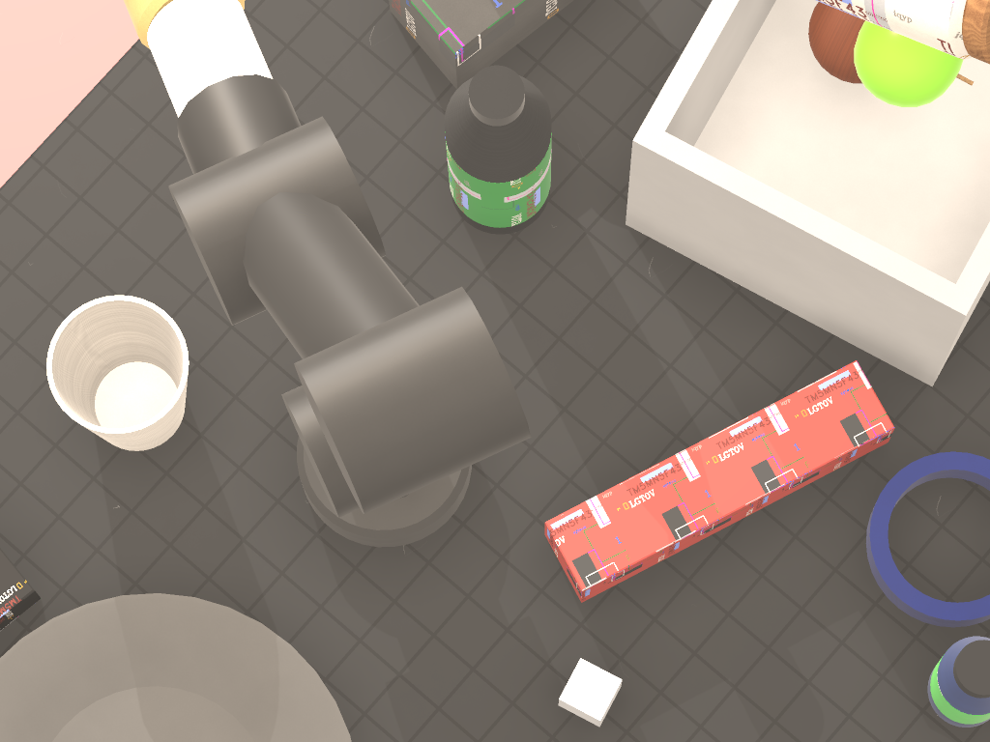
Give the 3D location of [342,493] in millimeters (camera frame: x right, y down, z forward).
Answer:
(-81, 65, 1956)

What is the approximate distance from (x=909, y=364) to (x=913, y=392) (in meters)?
0.024

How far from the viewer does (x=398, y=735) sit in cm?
205.3

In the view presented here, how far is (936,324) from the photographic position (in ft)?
6.472

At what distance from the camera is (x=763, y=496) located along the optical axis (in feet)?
6.694

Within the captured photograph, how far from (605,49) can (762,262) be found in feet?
0.604

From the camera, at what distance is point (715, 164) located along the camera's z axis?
6.395 ft

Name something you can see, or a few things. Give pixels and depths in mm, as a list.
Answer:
- bottle [499,151]: 1980 mm
- cup [121,371]: 2098 mm

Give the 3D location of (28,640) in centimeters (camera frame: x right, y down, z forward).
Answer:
(-26.1, 15.1, 204.5)

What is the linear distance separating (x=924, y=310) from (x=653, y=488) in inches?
7.51

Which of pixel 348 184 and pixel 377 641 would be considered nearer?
pixel 348 184

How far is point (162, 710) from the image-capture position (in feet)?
6.739

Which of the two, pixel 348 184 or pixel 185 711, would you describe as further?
pixel 185 711

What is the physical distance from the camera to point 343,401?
5.189 ft

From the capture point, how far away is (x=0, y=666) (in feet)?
6.701

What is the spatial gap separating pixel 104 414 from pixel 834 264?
1.419 feet

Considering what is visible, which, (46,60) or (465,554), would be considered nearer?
(465,554)

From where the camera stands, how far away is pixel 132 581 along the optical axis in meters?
2.075
